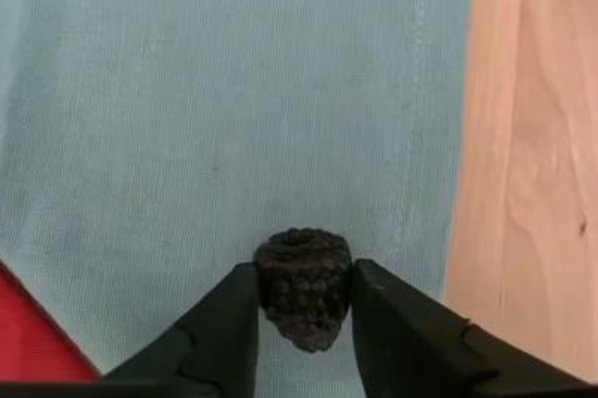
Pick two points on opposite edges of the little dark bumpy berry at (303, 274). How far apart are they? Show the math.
Actual size ≈ 2.6 cm
Endpoints: (303, 228), (303, 349)
Size in the image = 349 − 228 = 121 px
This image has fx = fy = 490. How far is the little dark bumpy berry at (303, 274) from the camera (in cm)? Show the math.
Distance from the camera = focal length × actual size ÷ size in the image = 490 × 2.6 ÷ 121 = 10.5 cm
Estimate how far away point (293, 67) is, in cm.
11.6
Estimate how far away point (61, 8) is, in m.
0.114
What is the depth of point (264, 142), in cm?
11.5
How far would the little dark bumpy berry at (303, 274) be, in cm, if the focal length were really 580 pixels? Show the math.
Distance from the camera = focal length × actual size ÷ size in the image = 580 × 2.6 ÷ 121 = 12.5 cm
